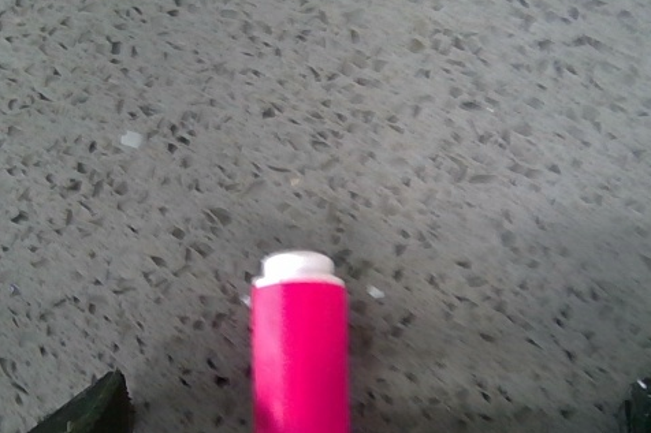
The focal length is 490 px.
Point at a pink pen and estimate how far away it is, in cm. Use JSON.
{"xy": [297, 292], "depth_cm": 8.5}
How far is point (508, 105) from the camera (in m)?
0.106
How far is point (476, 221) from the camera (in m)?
0.102
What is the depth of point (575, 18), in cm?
10.9
